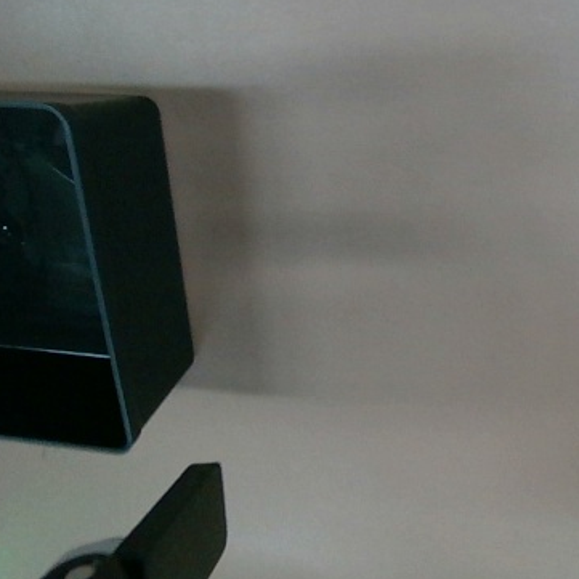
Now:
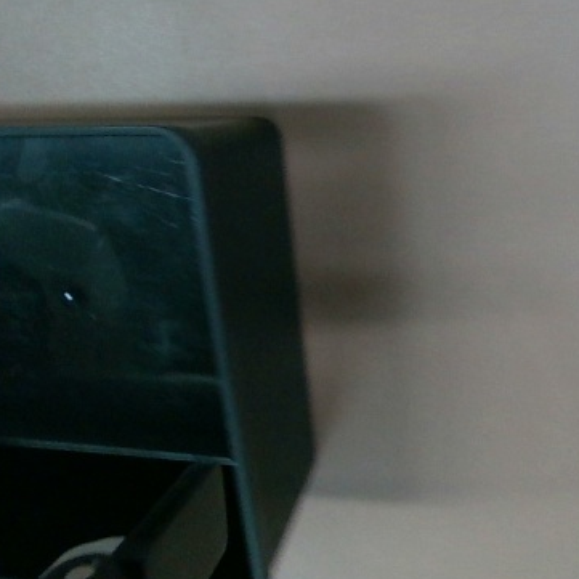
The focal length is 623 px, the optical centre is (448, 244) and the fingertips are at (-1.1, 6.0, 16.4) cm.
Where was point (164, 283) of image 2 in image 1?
[74, 218]
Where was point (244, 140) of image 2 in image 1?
[117, 114]
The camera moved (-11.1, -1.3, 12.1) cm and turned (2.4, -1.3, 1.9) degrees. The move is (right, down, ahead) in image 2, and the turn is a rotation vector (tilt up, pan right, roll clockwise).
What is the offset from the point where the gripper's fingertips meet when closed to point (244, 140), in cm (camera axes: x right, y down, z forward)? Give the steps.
Same point in image 1: (117, 114)
Lens distortion: small
Without the rotation = (117, 114) rotated by (-2.4, 1.3, -1.9) degrees = (134, 153)
Parallax in x = 134 - 244 = -110 px
Pixels from centre = 134 - 448 = -314 px
Depth = (focal length · move right - pixels from centre · move ahead) / parallax = (623 · (-11.1) - (-314) · 12.1) / (-110) = (-6915.3 - (-3799.4)) / (-110) = -3115.9 / (-110) = 28.3 cm
Right of the camera = (x - centre x) · depth / focal length = (244 - 448) · 28.3 / 623 = -9.3 cm
Down from the camera = (y - centre y) · depth / focal length = (140 - 244) · 28.3 / 623 = -4.7 cm
From the fingertips = (right, down, depth) - fingertips = (-9.3, -4.7, 28.3) - (-1.1, 6.0, 16.4) = (-8.2, -10.7, 11.9) cm
Between the fingers? no
